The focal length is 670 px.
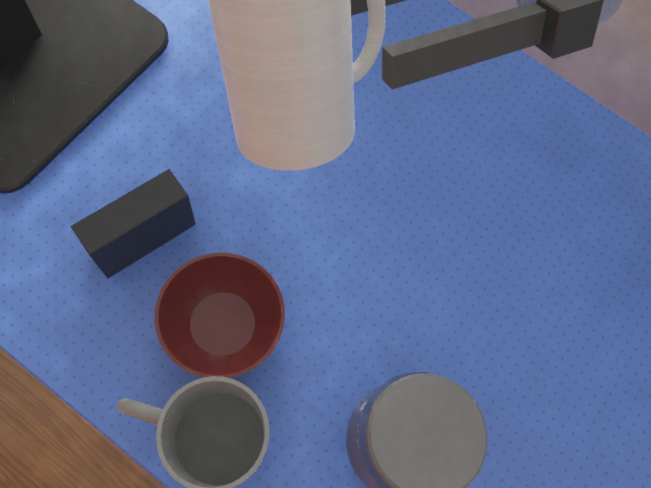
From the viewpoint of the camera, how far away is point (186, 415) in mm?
517

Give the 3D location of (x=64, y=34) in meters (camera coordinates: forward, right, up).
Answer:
(0.610, -0.239, 0.192)

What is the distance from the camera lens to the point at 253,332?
542 mm

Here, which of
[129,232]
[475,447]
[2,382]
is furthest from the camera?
[2,382]

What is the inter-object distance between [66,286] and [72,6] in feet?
0.877

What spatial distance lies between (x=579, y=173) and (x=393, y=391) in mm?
309

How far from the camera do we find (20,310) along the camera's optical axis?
535mm

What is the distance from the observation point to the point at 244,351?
534 millimetres

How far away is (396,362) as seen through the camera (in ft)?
1.803

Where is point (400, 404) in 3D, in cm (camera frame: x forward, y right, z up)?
(44.4, 5.0, -10.7)

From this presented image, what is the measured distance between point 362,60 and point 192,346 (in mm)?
266

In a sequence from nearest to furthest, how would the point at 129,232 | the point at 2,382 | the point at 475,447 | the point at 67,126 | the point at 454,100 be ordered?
the point at 475,447 < the point at 129,232 < the point at 67,126 < the point at 454,100 < the point at 2,382

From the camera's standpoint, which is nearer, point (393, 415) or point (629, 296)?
point (393, 415)

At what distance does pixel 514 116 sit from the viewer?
637 mm

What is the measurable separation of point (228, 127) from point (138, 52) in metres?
0.108

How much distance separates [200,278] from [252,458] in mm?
147

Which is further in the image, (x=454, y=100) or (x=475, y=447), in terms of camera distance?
(x=454, y=100)

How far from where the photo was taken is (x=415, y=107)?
2.068ft

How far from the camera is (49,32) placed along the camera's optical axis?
609 millimetres

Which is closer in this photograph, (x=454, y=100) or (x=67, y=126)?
(x=67, y=126)

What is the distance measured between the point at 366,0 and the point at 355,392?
30.1 cm

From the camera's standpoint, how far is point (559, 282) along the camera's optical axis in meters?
0.586

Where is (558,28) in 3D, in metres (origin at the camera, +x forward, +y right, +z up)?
(0.348, 0.122, 0.112)
